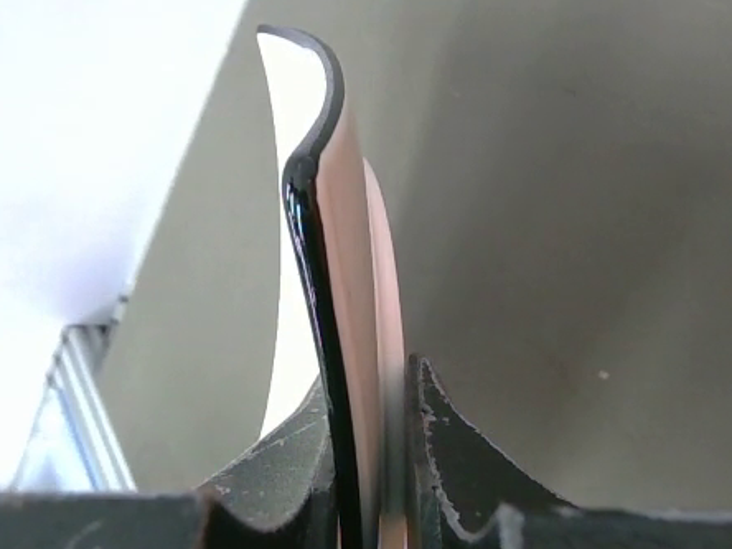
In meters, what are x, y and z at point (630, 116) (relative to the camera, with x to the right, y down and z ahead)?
(0.104, -0.062, 0.247)

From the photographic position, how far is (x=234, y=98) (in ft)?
1.486

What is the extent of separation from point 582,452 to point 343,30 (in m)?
0.260

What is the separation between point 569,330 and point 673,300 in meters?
0.045

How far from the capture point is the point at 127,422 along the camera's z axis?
567 millimetres

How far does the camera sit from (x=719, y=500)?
0.221m

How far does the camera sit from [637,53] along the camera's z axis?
0.807 feet

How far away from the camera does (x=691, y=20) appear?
231 millimetres

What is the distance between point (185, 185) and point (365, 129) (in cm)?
20.0

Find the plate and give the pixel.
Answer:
[342, 244]

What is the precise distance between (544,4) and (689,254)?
126 millimetres

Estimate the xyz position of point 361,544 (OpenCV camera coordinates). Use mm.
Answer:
(-1, 40, 94)

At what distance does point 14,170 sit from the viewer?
0.526m

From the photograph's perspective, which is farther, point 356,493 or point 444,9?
point 444,9

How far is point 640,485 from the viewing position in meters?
0.241

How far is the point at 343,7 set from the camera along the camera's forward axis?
37.1 centimetres

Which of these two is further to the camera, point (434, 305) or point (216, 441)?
point (216, 441)

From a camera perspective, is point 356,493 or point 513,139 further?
point 513,139
